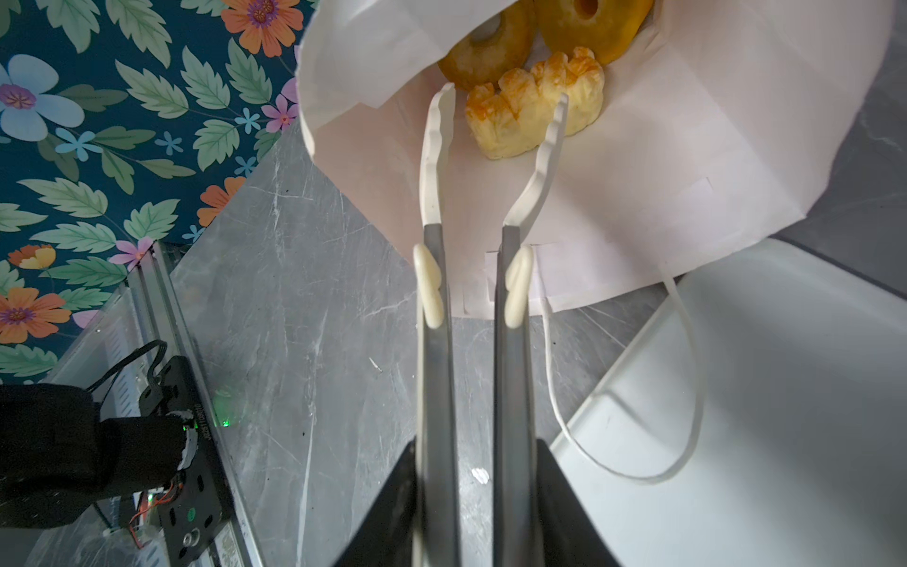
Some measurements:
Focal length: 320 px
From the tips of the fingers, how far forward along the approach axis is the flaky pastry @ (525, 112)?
Approx. 0.224 metres.

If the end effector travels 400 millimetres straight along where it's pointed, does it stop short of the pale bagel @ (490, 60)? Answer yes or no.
No.

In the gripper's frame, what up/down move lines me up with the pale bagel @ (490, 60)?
The up/down move of the end effector in its own frame that lines it up with the pale bagel @ (490, 60) is 0.119 metres up.

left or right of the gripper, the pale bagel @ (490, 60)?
The pale bagel @ (490, 60)? right.

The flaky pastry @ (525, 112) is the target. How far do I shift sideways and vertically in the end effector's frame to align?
It's 0.044 metres right and 0.081 metres up in the gripper's frame.

